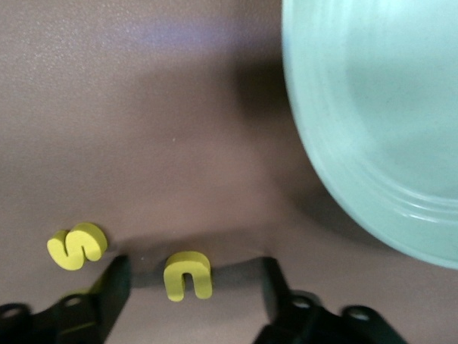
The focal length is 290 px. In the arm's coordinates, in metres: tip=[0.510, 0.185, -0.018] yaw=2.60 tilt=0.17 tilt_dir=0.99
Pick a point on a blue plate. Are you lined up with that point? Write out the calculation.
Blue plate: at (371, 46)
Going straight down, the gripper lands at: (198, 270)
Offset right in the image: about 0.072 m
Offset up in the image: about 0.115 m
Image right, in the arm's axes = (cos(yaw), sin(yaw)) = (cos(2.60), sin(2.60)) = (-0.857, 0.516)
Image up, in the arm's axes = (-sin(yaw), cos(yaw)) = (-0.516, -0.857)
Move = offset right * image right + offset up * image up = 0.072 * (-0.857, 0.516) + 0.115 * (-0.516, -0.857) = (-0.121, -0.061) m
Goal = tip + move = (0.510, 0.185) + (-0.121, -0.061) = (0.389, 0.124) m
Length of the move = sqrt((-0.121)^2 + (-0.061)^2) = 0.136 m
Lined up (within 0.02 m)? 0.136 >= 0.02, so no
